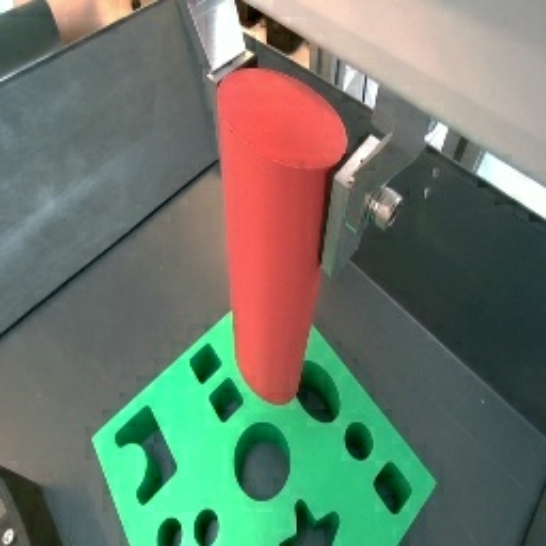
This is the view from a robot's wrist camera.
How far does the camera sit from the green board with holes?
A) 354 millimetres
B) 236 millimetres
A) 354 millimetres
